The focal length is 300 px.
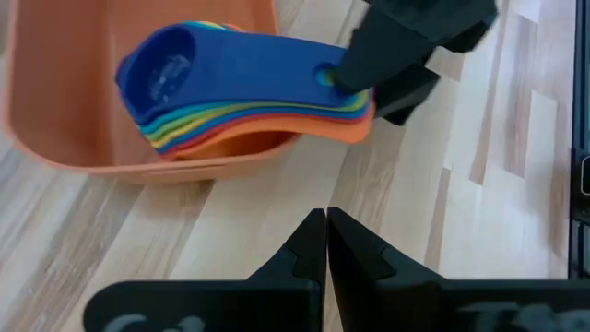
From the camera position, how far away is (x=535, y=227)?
0.28 meters

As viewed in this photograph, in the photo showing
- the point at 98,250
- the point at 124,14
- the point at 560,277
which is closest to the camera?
the point at 98,250

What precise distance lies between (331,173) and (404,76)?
4.12 inches

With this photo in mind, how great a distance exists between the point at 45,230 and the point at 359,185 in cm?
22.4

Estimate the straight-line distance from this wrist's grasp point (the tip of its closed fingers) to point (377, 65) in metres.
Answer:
0.07

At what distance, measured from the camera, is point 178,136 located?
129 millimetres

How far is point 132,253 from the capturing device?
0.20 m

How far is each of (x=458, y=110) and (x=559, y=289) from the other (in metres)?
0.31

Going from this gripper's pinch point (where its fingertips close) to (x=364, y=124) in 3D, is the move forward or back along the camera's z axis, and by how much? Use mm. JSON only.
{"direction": "forward", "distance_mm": 31}

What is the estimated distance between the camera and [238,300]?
0.04 metres

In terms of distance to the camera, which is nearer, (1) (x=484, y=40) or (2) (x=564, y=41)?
(1) (x=484, y=40)

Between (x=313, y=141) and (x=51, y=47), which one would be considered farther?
(x=313, y=141)

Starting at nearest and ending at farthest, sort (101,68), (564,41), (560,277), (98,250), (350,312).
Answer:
(350,312) → (98,250) → (101,68) → (560,277) → (564,41)

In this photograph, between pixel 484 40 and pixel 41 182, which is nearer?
pixel 41 182

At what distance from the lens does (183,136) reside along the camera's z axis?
129 mm

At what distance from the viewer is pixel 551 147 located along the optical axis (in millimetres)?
319

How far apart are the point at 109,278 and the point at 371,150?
0.22 m

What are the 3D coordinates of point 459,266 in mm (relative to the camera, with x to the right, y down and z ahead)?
(140, 83, 256)

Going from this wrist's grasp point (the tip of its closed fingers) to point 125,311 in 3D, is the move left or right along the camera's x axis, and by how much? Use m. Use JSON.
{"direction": "left", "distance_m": 0.031}

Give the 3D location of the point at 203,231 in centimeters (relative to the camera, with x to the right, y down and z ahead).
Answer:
(-6.7, 4.4, 21.1)

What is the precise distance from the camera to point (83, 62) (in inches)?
7.68

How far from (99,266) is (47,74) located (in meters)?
0.12

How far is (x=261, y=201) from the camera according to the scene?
0.751 feet

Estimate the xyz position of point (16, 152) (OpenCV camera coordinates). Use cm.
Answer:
(-18.9, -1.2, 19.9)

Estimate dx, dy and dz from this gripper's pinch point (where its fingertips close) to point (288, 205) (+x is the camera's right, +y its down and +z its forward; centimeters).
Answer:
(-1.8, 0.8, 12.4)

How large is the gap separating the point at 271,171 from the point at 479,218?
197mm

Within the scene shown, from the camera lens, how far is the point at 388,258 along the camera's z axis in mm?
67
